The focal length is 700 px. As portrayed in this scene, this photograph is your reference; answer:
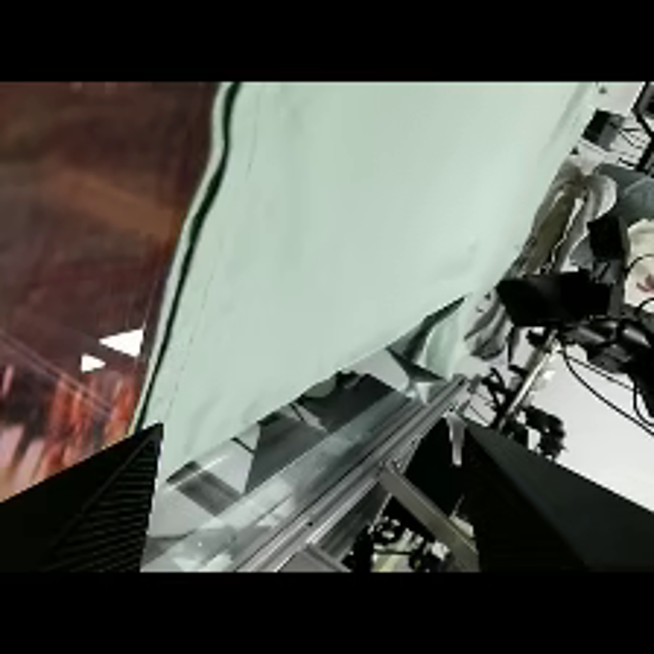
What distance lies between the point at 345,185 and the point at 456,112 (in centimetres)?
11.1

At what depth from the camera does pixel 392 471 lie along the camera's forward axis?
67.8 centimetres

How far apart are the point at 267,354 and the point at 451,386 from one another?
24.81 inches

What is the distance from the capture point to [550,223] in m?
1.005

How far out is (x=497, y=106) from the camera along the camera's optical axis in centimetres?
44.5

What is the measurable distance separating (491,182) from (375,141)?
240 millimetres

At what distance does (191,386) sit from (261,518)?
0.830 ft

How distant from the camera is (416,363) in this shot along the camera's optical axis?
0.708 metres

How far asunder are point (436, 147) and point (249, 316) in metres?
0.158

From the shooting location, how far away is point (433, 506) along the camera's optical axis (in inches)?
26.02

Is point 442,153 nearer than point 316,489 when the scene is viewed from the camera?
Yes

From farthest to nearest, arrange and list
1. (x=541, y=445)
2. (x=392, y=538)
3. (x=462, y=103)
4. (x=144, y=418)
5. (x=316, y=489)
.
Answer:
(x=541, y=445) → (x=392, y=538) → (x=316, y=489) → (x=462, y=103) → (x=144, y=418)

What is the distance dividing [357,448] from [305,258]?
384mm

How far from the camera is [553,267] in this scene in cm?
103.7

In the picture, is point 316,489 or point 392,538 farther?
point 392,538

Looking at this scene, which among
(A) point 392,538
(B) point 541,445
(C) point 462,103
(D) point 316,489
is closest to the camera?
(C) point 462,103

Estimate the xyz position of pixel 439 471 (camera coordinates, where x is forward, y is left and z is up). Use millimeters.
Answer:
(808, -155, -155)

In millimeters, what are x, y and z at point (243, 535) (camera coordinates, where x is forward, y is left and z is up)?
(507, 44, -144)

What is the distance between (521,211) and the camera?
2.244ft

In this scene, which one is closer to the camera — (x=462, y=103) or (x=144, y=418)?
(x=144, y=418)

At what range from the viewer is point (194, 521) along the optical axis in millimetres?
413

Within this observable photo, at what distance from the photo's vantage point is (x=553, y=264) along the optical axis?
3.400 ft

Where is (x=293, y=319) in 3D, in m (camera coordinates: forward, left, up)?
(0.348, 0.006, 0.009)
